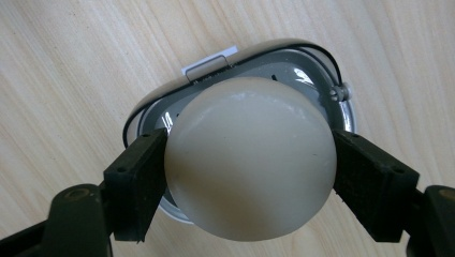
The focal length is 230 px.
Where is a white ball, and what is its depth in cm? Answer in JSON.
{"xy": [250, 157], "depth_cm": 7.8}
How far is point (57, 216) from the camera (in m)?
0.056
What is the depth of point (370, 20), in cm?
16.4
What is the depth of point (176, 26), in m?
0.166
